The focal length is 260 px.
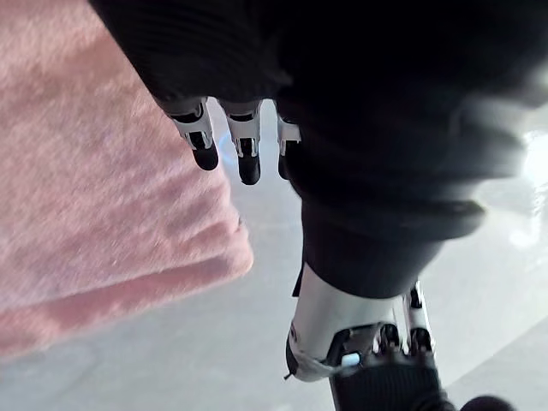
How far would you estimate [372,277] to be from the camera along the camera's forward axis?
0.071 metres

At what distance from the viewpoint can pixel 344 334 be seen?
111 millimetres

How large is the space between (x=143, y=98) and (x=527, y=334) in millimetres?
1113

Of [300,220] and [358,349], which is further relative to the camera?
[300,220]

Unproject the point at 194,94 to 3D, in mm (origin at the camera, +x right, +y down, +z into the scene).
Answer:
(-25, -35, 74)

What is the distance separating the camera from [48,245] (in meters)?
0.190

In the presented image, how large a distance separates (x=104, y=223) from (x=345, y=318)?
18.3 centimetres

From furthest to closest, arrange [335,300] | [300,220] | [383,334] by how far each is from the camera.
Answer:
1. [300,220]
2. [383,334]
3. [335,300]

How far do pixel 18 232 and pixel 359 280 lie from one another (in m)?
0.237

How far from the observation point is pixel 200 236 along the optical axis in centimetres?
20.7

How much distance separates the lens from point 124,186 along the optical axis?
0.184m

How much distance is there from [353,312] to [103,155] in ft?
0.608

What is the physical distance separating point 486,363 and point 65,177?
3.223 feet

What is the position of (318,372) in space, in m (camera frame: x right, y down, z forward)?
(0.020, 0.084, 0.138)

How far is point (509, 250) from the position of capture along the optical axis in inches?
22.72

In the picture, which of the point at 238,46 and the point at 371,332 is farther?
the point at 371,332

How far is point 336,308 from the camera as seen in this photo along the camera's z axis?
0.086 m

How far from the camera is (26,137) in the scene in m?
0.167

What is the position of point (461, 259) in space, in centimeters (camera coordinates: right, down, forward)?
(36.4, 8.9, 51.7)

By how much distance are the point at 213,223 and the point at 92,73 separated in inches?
4.88

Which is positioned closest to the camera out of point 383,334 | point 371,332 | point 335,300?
point 335,300

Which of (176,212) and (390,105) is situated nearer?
(390,105)

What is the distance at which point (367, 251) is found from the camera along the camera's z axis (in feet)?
0.210
